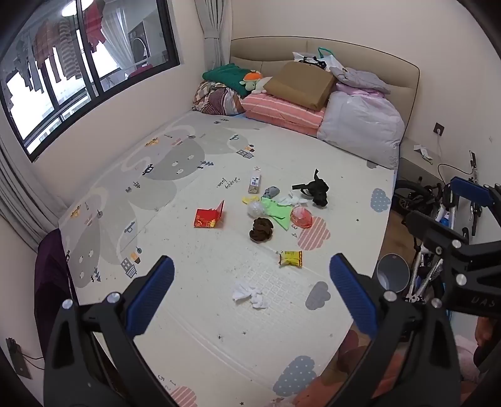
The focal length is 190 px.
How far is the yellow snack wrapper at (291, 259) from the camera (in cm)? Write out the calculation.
Actual size ≈ 7.7 cm
Edge pixels: (279, 259), (302, 259)
Apparent size = 302 - 279 = 23 px
Distance from the camera = focal length × actual size / apparent size = 190 × 7.7 / 23 = 63.6 cm
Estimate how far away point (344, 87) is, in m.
0.868
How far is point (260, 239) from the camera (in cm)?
67.6
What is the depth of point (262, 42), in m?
1.253
